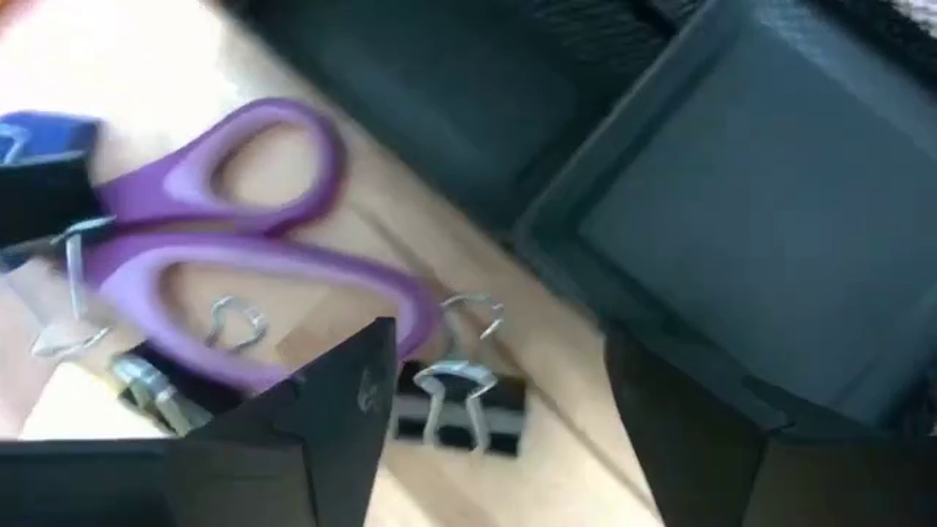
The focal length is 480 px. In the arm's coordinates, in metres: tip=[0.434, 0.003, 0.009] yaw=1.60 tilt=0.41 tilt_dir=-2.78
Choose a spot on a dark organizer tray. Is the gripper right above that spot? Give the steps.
Dark organizer tray: at (731, 220)
Where the gripper would land: (515, 333)
Gap right in the image ≈ 0.056 m
Gap up in the image ≈ 0.029 m
Image right, in the arm's axes = (cos(yaw), sin(yaw)) = (cos(1.60), sin(1.60)) = (-0.029, 1.000)
Image up, in the arm's axes = (-sin(yaw), cos(yaw)) = (-1.000, -0.029)
Move = gap right · image right + gap up · image up = 0.056 · (-0.029, 1.000) + 0.029 · (-1.000, -0.029) = (-0.031, 0.055) m
Target = tip + move = (0.434, 0.003) + (-0.031, 0.055) = (0.403, 0.058) m
Length of the move = √((-0.031)² + 0.055²) = 0.063 m
Lined up (within 0.02 m)? 0.063 ≥ 0.02, so no
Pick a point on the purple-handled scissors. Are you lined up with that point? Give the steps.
Purple-handled scissors: at (220, 256)
Where the gripper would land: (515, 333)
Gap right in the image ≈ -0.078 m
Gap up in the image ≈ 0.020 m
Image right, in the arm's axes = (cos(yaw), sin(yaw)) = (cos(1.60), sin(1.60)) = (-0.029, 1.000)
Image up, in the arm's axes = (-sin(yaw), cos(yaw)) = (-1.000, -0.029)
Move = gap right · image right + gap up · image up = -0.078 · (-0.029, 1.000) + 0.020 · (-1.000, -0.029) = (-0.018, -0.079) m
Target = tip + move = (0.434, 0.003) + (-0.018, -0.079) = (0.416, -0.076) m
Length of the move = √((-0.018)² + (-0.079)²) = 0.081 m
Lined up (within 0.02 m)? 0.081 ≥ 0.02, so no
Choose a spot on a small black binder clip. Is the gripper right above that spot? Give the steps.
Small black binder clip: at (463, 407)
Where the gripper would land: (515, 333)
Gap right in the image ≈ -0.014 m
Gap up in the image ≈ -0.020 m
Image right, in the arm's axes = (cos(yaw), sin(yaw)) = (cos(1.60), sin(1.60)) = (-0.029, 1.000)
Image up, in the arm's axes = (-sin(yaw), cos(yaw)) = (-1.000, -0.029)
Move = gap right · image right + gap up · image up = -0.014 · (-0.029, 1.000) + (-0.020) · (-1.000, -0.029) = (0.020, -0.013) m
Target = tip + move = (0.434, 0.003) + (0.020, -0.013) = (0.454, -0.010) m
Length of the move = √(0.020² + (-0.013)²) = 0.024 m
Lined up (within 0.02 m)? 0.024 ≥ 0.02, so no
